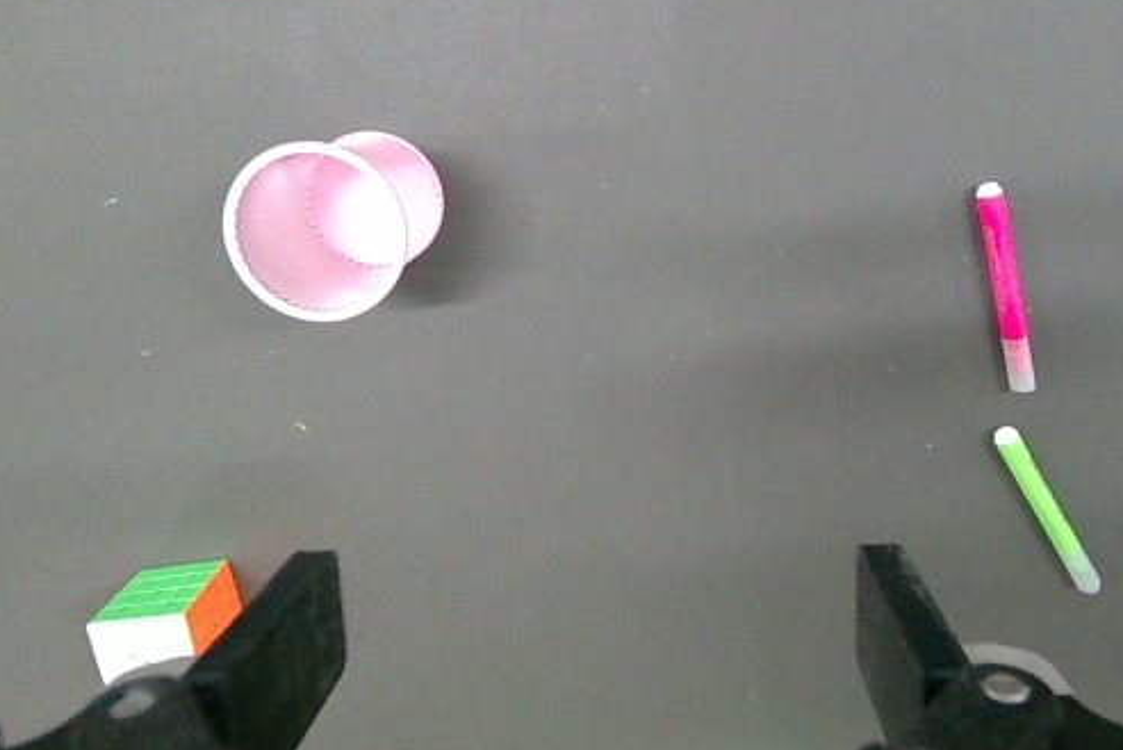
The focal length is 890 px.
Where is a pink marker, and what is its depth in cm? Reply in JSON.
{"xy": [998, 233], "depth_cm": 51.9}
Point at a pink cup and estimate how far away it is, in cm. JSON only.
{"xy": [324, 222], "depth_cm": 51.8}
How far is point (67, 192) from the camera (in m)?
0.524
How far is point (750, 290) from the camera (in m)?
0.537
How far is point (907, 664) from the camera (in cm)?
11.9
